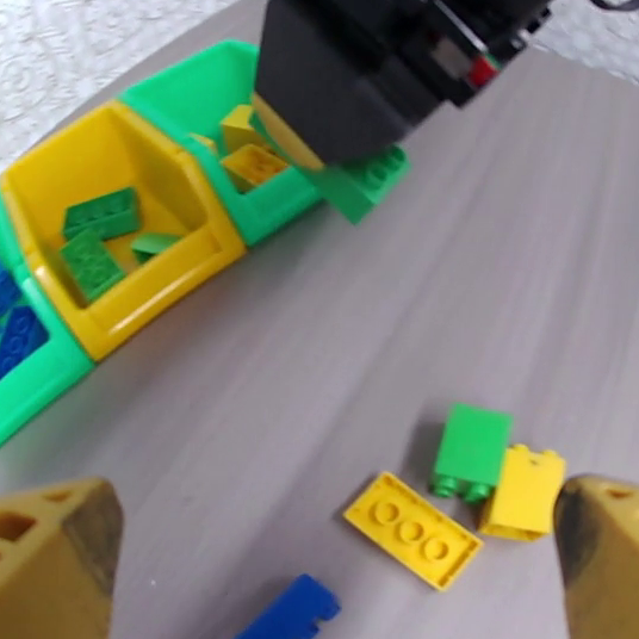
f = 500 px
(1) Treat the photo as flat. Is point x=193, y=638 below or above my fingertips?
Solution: Point x=193, y=638 appears below the fingertips in the photo.
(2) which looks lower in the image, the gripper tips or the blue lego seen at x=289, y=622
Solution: In the image, the blue lego seen at x=289, y=622 appears lower than the gripper tips.
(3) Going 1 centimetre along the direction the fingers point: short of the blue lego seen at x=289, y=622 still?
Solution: Yes
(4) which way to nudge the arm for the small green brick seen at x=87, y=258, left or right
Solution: Left, no doubt.
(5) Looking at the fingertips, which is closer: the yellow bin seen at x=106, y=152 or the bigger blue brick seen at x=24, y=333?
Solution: It's the bigger blue brick.
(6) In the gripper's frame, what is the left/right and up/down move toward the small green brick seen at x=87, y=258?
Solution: The gripper should go 17.0 cm to the left and 5.4 cm down.
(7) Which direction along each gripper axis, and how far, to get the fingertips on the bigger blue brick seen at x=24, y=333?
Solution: In the end effector's own frame, reaching the bigger blue brick seen at x=24, y=333 takes a move of 20.9 cm to the left, 8.6 cm down and 18.5 cm forward.
